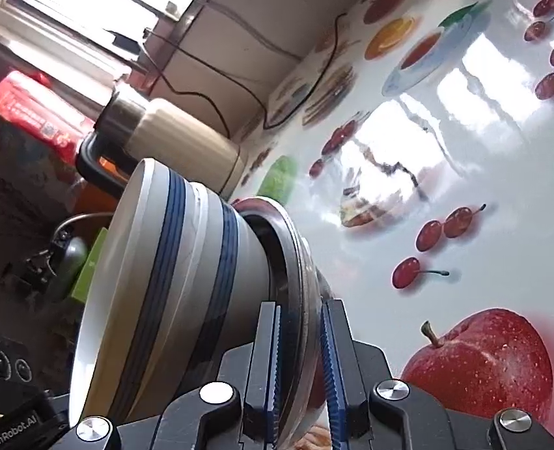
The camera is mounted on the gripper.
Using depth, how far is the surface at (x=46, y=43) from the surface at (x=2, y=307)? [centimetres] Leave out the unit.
80.3
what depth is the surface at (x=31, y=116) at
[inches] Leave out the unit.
28.1
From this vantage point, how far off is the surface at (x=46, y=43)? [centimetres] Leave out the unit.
80.1
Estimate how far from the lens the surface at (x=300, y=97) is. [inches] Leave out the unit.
21.9
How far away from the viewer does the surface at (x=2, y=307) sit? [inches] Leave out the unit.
40.8
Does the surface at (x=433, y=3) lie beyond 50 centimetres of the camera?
nope
